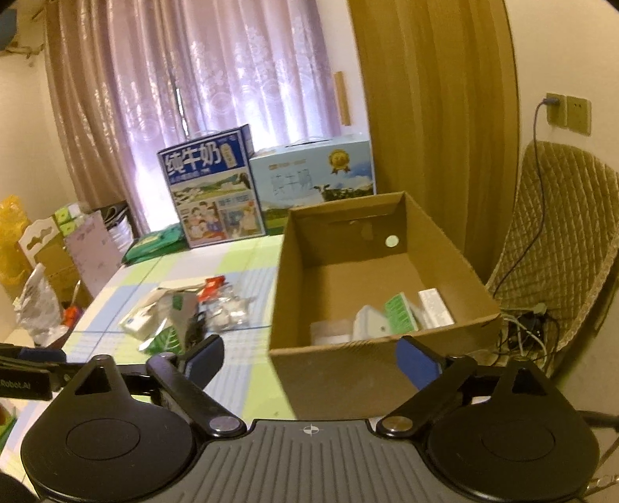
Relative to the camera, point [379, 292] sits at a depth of 48.3 cm.
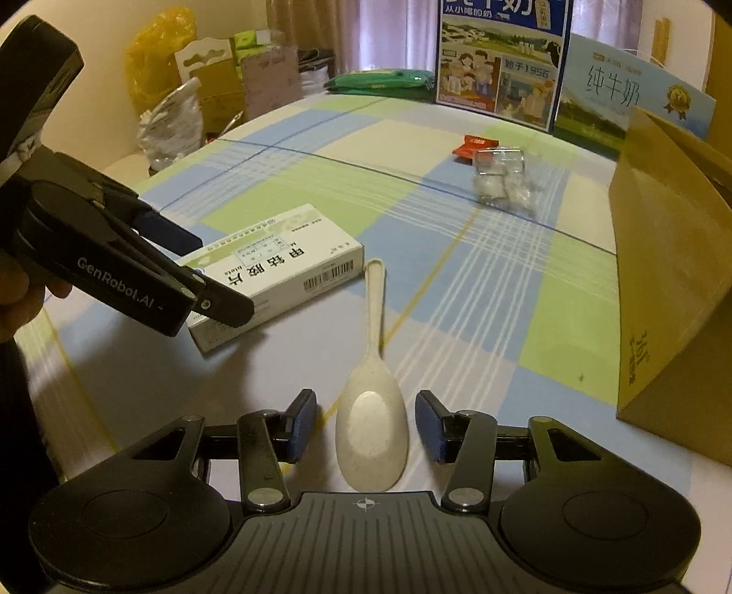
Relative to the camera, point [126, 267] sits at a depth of 9.5 cm.
